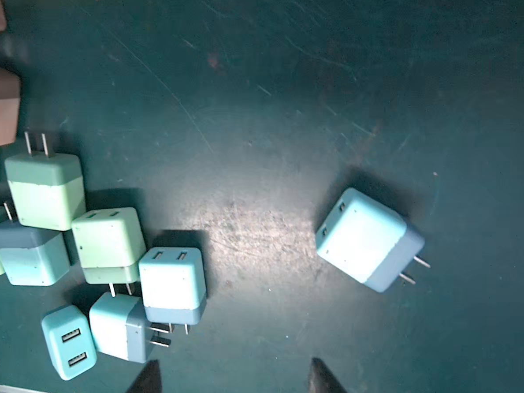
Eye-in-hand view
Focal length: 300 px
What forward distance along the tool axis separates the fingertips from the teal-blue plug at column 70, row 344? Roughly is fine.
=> 4 inches
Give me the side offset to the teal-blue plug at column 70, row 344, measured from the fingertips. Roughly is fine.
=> 5 inches to the left
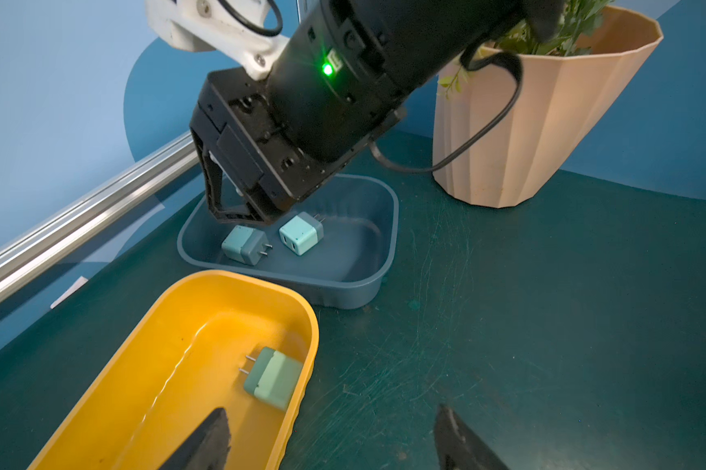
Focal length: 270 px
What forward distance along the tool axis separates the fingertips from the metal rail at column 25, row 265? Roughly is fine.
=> 7 inches
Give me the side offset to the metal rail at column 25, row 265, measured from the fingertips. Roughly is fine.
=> 12 inches to the left
